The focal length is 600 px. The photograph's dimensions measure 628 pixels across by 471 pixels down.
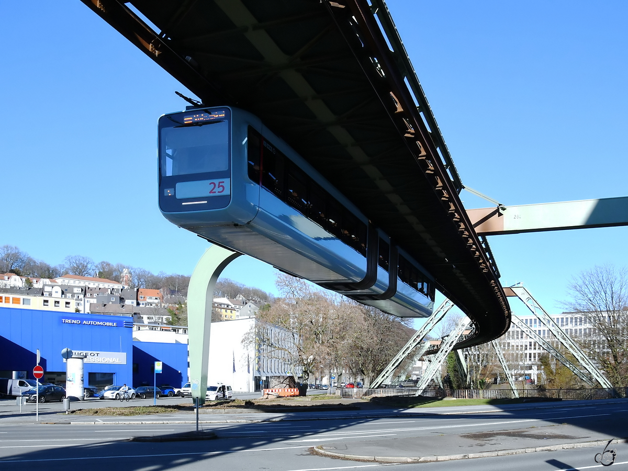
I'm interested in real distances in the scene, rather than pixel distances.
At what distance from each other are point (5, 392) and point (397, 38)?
5481cm

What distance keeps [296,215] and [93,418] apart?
20.4m

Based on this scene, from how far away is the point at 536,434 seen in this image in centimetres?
1980

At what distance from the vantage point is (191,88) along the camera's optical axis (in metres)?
12.4

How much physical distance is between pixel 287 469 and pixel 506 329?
144 ft

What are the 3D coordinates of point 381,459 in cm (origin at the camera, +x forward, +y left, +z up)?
(1383, -155, -516)

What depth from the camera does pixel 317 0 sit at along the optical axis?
9.21m

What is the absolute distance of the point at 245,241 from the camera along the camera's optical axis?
13.9 meters

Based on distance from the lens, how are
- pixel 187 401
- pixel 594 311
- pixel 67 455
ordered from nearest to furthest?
pixel 67 455
pixel 187 401
pixel 594 311

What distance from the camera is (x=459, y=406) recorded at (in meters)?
41.3

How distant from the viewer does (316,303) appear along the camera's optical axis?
52562 millimetres

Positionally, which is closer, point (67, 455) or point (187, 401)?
point (67, 455)

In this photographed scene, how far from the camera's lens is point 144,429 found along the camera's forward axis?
22484mm

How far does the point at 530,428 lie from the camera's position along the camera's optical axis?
2227 centimetres

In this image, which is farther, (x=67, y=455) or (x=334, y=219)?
(x=334, y=219)

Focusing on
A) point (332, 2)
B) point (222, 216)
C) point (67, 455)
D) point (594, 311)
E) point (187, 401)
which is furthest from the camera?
point (594, 311)

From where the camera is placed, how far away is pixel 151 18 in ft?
34.1

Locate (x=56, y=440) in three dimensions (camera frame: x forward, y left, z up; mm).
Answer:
(18531, 7944, -6328)

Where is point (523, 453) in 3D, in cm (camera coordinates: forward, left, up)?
(1572, -549, -572)

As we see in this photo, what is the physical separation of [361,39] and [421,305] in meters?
20.4

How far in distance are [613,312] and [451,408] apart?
3219 cm

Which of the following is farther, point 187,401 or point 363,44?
point 187,401

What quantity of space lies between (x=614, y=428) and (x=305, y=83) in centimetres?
1912
